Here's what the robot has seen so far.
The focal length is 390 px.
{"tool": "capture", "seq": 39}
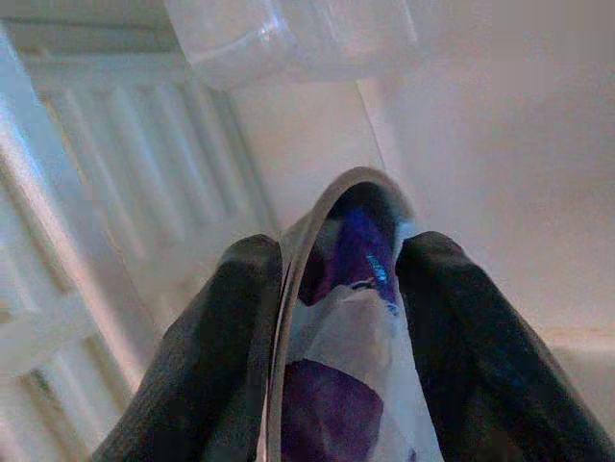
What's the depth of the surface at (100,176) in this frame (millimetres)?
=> 236
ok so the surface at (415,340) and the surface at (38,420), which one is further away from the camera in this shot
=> surface at (38,420)
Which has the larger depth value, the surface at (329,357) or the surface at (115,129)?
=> surface at (115,129)
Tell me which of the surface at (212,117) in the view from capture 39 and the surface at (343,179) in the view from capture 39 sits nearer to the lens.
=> surface at (343,179) in the view from capture 39
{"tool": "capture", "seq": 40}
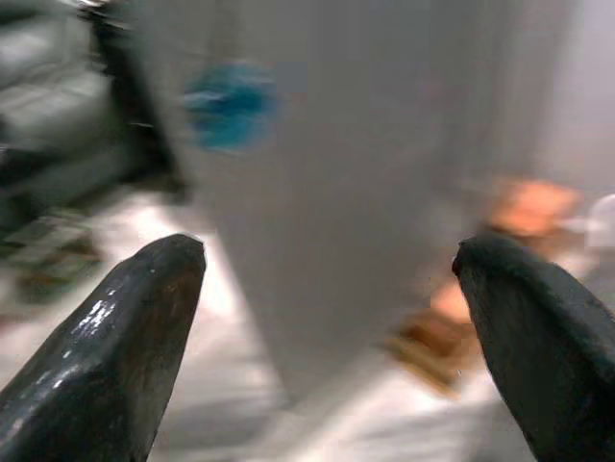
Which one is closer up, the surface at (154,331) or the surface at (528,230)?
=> surface at (154,331)
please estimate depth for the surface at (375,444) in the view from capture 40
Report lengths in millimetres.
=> 787
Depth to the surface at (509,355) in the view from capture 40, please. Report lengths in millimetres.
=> 79
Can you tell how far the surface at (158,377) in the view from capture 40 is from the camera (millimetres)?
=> 74
